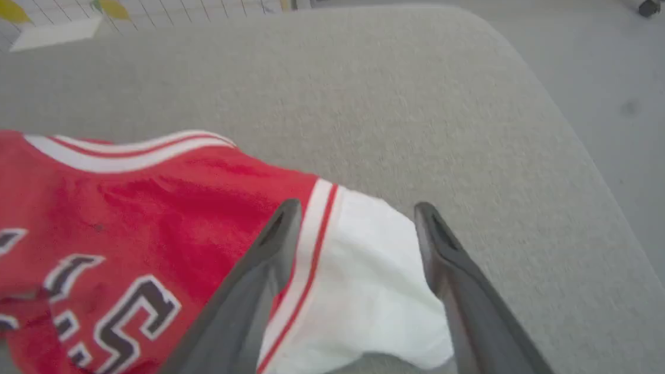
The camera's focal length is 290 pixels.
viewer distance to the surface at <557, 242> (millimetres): 206
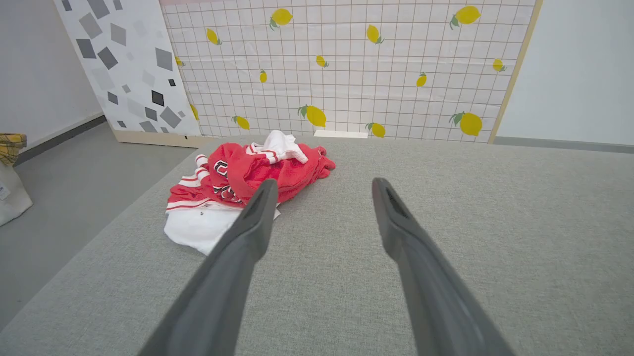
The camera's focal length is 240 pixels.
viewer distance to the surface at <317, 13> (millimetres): 789
